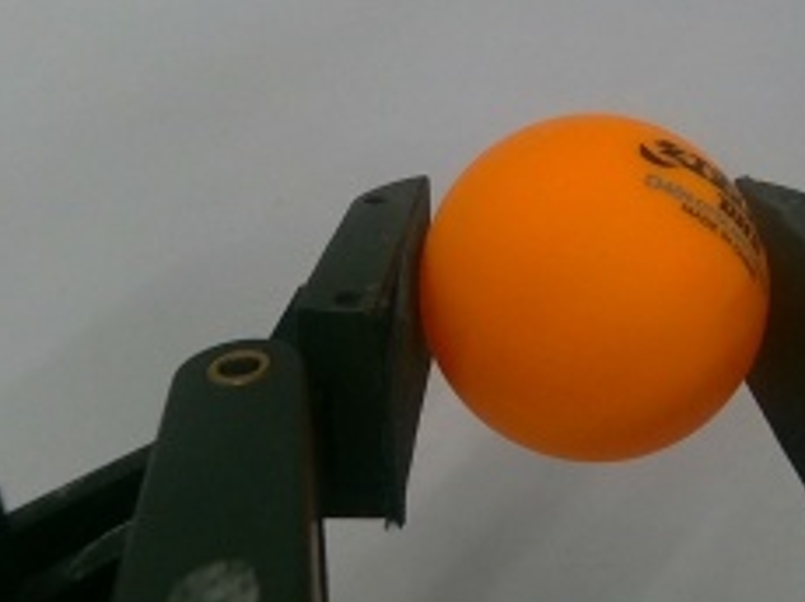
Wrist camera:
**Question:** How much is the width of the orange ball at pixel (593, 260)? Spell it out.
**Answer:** Four centimetres.

